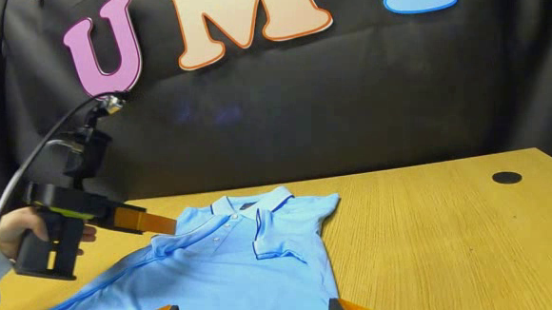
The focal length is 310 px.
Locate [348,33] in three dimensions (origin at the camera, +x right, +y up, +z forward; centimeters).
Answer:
(15.5, 28.7, 57.8)

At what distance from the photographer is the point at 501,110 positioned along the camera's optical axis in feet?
1.743

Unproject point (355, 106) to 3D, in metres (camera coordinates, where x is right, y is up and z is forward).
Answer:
(0.166, 0.115, 0.616)

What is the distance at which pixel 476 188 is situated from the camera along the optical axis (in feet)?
1.399

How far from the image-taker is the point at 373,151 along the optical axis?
632mm

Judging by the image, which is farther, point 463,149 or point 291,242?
point 463,149

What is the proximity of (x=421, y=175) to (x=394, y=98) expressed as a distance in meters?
0.185

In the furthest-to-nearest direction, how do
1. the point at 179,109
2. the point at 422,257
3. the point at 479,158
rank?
the point at 179,109, the point at 479,158, the point at 422,257

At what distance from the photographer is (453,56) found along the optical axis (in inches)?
20.83

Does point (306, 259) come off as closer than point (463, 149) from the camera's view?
Yes

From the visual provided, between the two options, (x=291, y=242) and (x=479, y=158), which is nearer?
(x=291, y=242)

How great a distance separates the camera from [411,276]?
27.8cm

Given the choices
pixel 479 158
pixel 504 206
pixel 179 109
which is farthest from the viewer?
pixel 179 109

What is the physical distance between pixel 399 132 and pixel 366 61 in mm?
180

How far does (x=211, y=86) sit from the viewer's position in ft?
2.210

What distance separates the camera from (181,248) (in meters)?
0.448

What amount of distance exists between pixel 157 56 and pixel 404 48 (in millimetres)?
563

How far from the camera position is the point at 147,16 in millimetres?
648

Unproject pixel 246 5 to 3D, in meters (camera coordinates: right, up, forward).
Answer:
(-0.057, 0.384, 0.608)

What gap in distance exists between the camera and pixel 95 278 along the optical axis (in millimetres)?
371

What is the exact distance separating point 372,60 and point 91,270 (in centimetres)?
69.9

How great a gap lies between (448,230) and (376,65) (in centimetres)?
39.8

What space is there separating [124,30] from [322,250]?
0.735 meters
